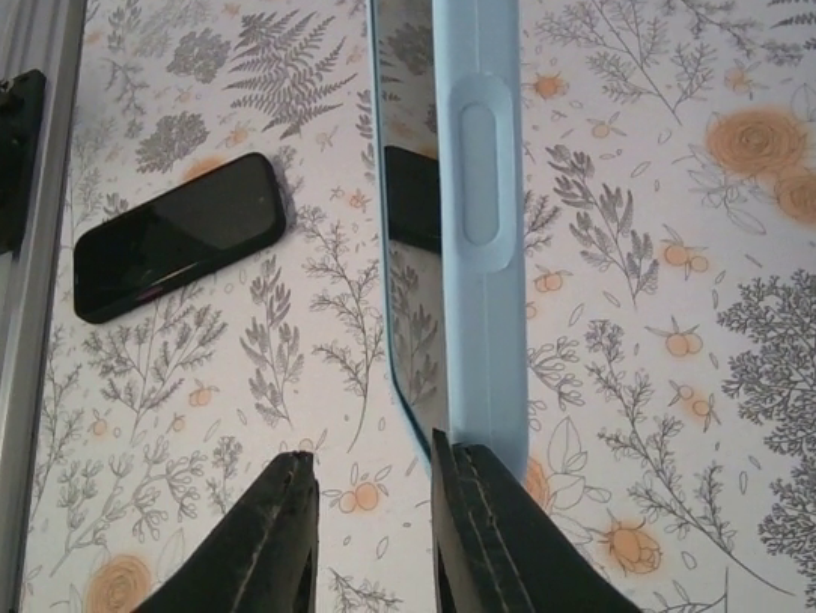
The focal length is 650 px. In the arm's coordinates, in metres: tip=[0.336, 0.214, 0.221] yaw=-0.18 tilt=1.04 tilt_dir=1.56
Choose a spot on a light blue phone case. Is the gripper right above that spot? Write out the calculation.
Light blue phone case: pixel (500, 417)
Spot straight below the gripper: (529, 606)
Offset right in the picture ≈ 0.018 m (measured in the arm's xy plane; from this camera angle, the point appears left of the landing spot)
Offset up in the picture ≈ 0.007 m
Picture right, in the arm's axes = (cos(yaw), sin(yaw)) = (cos(-0.18), sin(-0.18)) = (0.984, -0.179)
Picture up, in the arm's axes = (-sin(yaw), cos(yaw)) = (0.179, 0.984)
Move = offset right * picture right + offset up * picture up = 0.018 * (0.984, -0.179) + 0.007 * (0.179, 0.984) = (0.019, 0.004) m
New position = tip + move = (0.336, 0.214) + (0.019, 0.004) = (0.355, 0.218) m
Distance to move = sqrt(0.019^2 + 0.004^2) = 0.019 m
Lined up (within 0.02 m)? 0.019 < 0.02, so yes
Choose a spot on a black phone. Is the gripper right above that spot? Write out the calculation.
Black phone: pixel (164, 244)
Spot straight below the gripper: (529, 606)
Offset right in the picture ≈ -0.210 m
Offset up in the picture ≈ 0.212 m
Picture right, in the arm's axes = (cos(yaw), sin(yaw)) = (cos(-0.18), sin(-0.18)) = (0.984, -0.179)
Picture up, in the arm's axes = (-sin(yaw), cos(yaw)) = (0.179, 0.984)
Move = offset right * picture right + offset up * picture up = -0.210 * (0.984, -0.179) + 0.212 * (0.179, 0.984) = (-0.169, 0.246) m
New position = tip + move = (0.336, 0.214) + (-0.169, 0.246) = (0.167, 0.460) m
Distance to move = sqrt((-0.169)^2 + 0.246^2) = 0.298 m
Lined up (within 0.02 m)? 0.298 >= 0.02, so no
